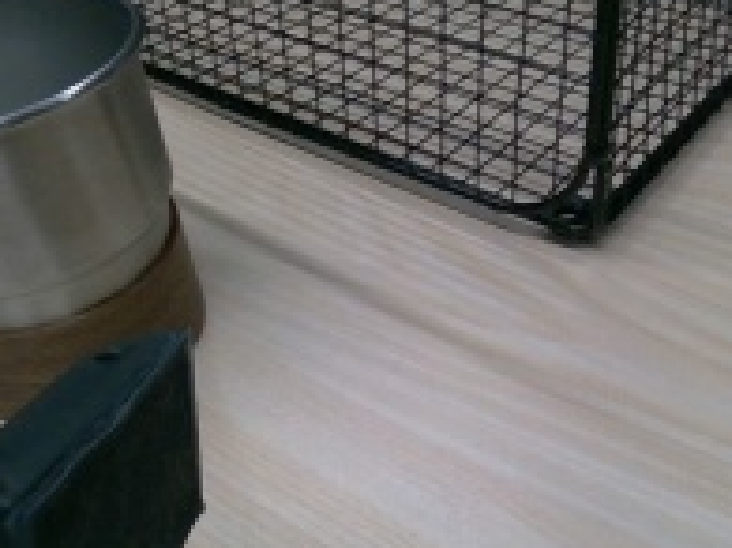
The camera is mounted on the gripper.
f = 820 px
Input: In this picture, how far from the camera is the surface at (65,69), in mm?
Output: ~225 mm
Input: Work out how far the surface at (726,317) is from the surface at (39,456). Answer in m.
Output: ~0.198 m
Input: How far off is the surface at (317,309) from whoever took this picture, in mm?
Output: ~237 mm
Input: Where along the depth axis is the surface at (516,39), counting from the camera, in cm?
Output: ~35.1 cm
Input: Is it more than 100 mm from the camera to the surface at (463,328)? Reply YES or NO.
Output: YES
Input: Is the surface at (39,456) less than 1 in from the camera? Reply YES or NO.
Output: NO
